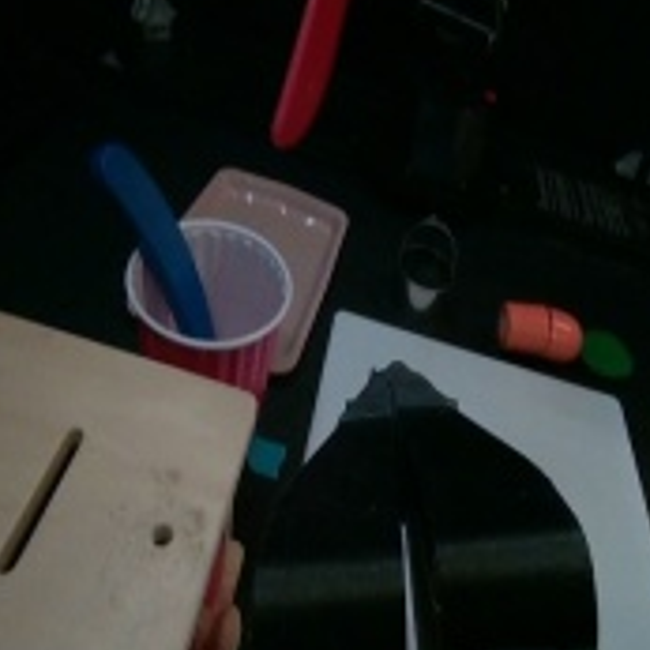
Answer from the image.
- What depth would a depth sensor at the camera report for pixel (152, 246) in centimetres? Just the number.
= 36.3
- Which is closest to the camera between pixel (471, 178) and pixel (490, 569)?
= pixel (490, 569)
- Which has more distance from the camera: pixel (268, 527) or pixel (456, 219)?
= pixel (456, 219)
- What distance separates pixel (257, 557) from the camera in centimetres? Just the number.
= 7.5
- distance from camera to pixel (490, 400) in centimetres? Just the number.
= 50.6
